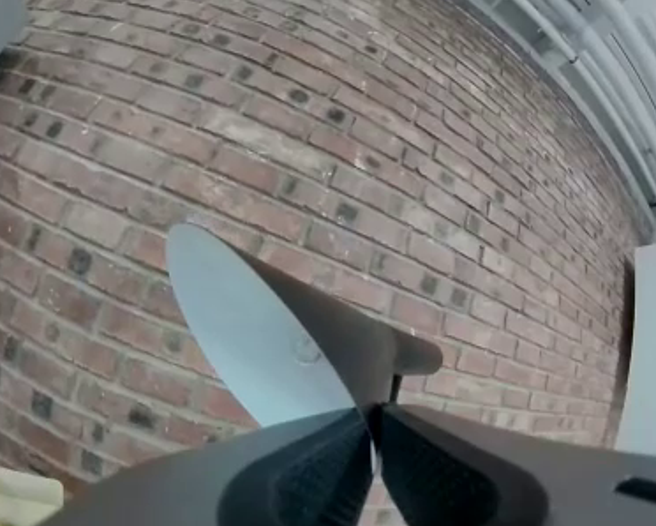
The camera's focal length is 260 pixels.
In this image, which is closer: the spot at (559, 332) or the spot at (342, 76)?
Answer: Of the spot at (559, 332) and the spot at (342, 76), the camera is closer to the spot at (342, 76).
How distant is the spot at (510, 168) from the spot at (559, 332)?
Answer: The segment joining the spot at (559, 332) and the spot at (510, 168) has a length of 49.5 centimeters.
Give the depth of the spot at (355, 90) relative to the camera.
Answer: The spot at (355, 90) is at a depth of 49.1 centimeters.
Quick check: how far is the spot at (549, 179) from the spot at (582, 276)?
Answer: Measured in 3D, the distance from the spot at (549, 179) to the spot at (582, 276) is 35.2 centimeters.
